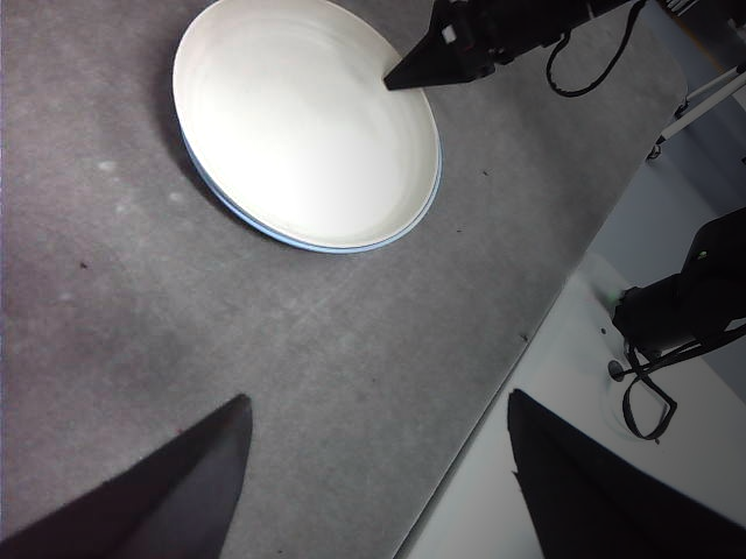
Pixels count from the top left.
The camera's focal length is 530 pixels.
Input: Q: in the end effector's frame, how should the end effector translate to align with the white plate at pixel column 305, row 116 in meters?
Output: Left: 0.062m and up: 0.045m
